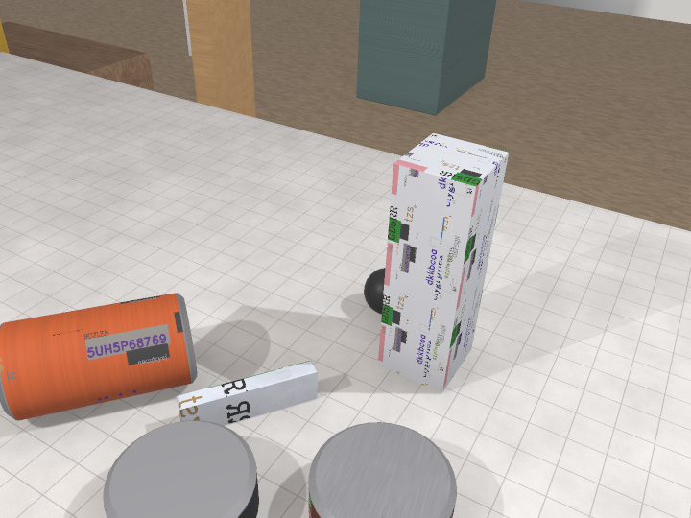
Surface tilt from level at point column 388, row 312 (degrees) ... 90 deg
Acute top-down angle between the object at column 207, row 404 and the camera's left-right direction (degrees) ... 23 deg
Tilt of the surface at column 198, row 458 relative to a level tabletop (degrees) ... 0 deg
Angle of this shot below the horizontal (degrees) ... 34 deg
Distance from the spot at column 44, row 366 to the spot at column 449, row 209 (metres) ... 0.272 meters
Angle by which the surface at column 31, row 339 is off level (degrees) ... 17 deg
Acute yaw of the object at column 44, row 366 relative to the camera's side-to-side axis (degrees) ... 19 deg
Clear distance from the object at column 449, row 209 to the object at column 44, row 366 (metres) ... 0.134 meters
